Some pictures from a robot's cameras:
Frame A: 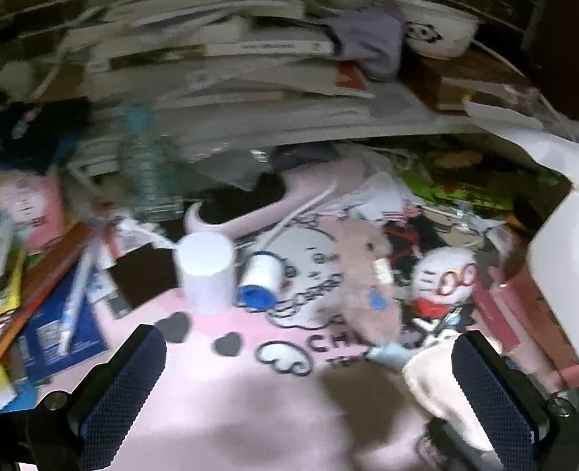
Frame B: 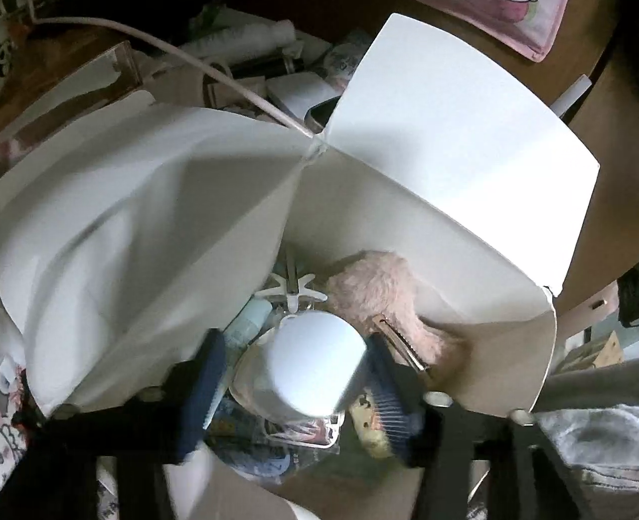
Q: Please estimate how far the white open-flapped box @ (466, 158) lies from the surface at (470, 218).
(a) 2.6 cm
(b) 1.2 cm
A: (a) 2.6 cm
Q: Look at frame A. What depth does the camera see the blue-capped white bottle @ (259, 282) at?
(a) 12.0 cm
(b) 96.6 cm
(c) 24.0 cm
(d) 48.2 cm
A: (c) 24.0 cm
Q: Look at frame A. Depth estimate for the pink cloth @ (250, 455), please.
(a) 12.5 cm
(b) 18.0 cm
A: (b) 18.0 cm
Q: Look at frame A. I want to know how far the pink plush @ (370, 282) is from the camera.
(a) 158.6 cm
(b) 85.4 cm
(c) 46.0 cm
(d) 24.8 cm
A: (d) 24.8 cm
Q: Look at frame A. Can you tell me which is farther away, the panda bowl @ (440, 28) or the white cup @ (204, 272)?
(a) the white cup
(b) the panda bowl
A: (b) the panda bowl
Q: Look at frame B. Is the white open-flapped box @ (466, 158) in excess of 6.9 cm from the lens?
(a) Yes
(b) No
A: (a) Yes
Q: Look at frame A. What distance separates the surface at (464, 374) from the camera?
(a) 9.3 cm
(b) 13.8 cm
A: (a) 9.3 cm
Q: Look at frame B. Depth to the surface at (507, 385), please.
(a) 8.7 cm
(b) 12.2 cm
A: (b) 12.2 cm
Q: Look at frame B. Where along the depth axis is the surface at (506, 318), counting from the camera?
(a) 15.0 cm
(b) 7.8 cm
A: (a) 15.0 cm
